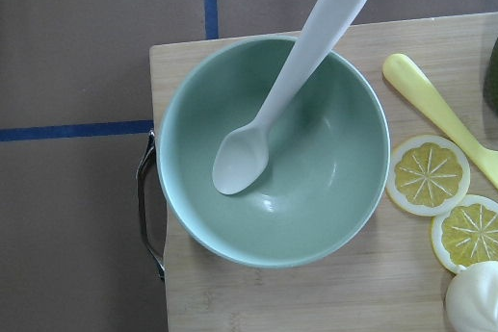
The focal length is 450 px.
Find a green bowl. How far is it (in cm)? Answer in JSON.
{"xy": [274, 147], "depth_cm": 31.3}
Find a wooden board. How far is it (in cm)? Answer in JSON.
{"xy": [325, 317], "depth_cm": 32.9}
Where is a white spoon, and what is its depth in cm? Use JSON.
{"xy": [286, 87], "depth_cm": 26.4}
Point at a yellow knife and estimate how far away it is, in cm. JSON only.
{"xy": [469, 143], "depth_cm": 32.0}
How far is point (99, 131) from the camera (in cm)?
35.9
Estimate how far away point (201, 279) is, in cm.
33.6
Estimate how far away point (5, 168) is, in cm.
36.6
